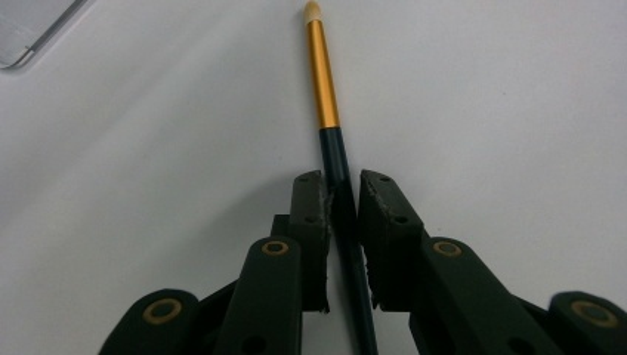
How far is the makeup brush near <326, 96> from me, looking through this camera (cm)? The z-distance from the camera to the makeup brush near <326, 96> is 10.9 centimetres.
How far back from the lens is the spot at pixel <77, 312> (cm)? In camera coordinates, the spot at pixel <77, 312> has a depth of 11.2 centimetres.
